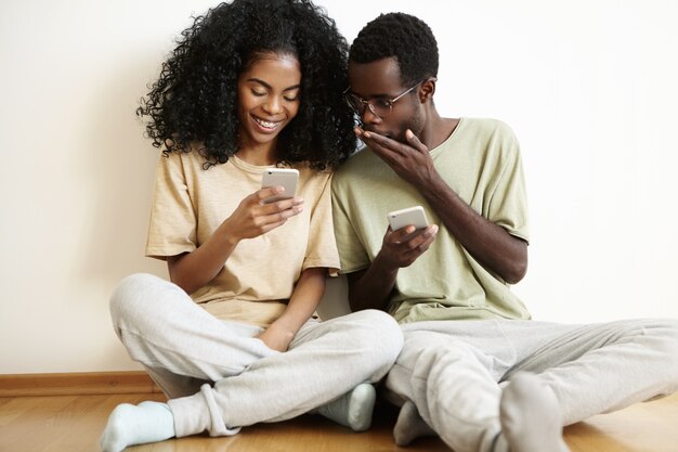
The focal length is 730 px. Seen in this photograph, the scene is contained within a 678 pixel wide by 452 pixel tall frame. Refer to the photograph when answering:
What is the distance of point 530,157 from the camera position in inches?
84.0

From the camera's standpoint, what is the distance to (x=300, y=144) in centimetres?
194

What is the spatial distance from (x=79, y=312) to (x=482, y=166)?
1175 mm

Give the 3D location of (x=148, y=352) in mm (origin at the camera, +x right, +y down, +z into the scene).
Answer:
(-401, 267, 1545)

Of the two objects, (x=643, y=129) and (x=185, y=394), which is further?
(x=643, y=129)

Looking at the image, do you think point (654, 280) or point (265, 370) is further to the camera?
point (654, 280)

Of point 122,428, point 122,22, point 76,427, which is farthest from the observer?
point 122,22

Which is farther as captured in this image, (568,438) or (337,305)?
(337,305)

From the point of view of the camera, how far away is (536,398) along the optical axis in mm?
1001

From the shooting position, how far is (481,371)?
1.29 metres

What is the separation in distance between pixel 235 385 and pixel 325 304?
1.98 ft

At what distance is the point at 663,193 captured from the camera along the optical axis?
7.04 feet

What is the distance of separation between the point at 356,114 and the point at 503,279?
1.92 ft

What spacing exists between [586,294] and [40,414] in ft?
4.98

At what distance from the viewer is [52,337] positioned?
2043 mm

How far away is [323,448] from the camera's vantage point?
1433mm

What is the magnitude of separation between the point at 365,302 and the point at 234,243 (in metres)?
0.41

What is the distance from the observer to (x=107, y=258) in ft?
6.70

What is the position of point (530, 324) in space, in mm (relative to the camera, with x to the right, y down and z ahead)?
(451, 232, 1728)

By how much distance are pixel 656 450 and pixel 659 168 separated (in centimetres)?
99

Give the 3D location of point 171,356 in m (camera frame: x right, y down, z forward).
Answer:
(-0.35, 0.27, 1.53)

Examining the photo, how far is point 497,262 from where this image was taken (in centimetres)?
181

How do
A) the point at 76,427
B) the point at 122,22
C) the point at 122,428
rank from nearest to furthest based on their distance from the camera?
the point at 122,428
the point at 76,427
the point at 122,22
